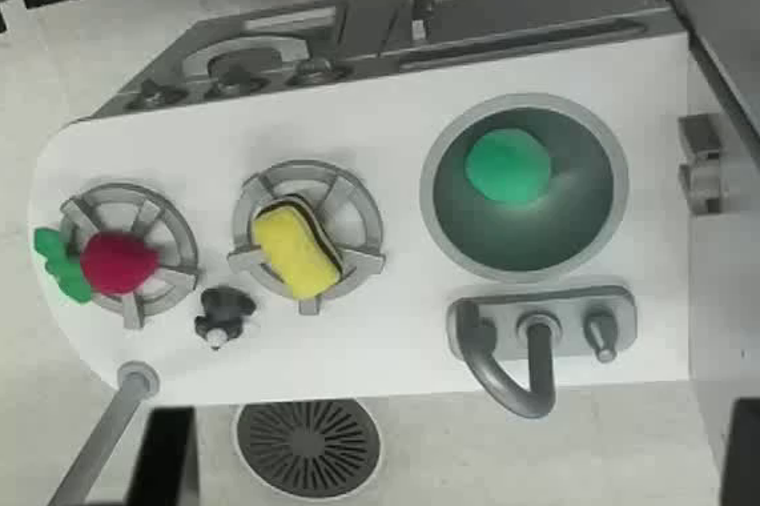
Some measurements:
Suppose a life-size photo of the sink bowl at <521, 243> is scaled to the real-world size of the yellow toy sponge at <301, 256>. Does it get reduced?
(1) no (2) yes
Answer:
(2) yes
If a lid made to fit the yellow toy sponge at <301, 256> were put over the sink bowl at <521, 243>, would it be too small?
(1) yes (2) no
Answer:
(1) yes
